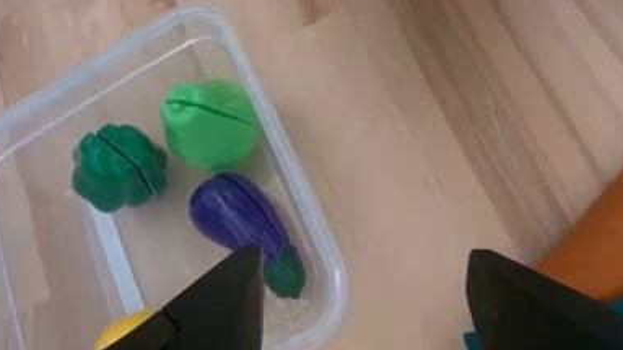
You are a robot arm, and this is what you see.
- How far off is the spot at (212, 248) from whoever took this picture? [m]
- 0.291 m or so.
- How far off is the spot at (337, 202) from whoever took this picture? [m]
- 0.281 m or so.
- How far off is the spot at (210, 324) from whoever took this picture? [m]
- 0.071 m or so.
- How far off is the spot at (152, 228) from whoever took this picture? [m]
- 0.304 m or so.
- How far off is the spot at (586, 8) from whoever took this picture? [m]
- 0.271 m or so.
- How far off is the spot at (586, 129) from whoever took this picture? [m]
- 0.257 m or so.
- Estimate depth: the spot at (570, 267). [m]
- The spot at (570, 267) sits about 0.231 m away.
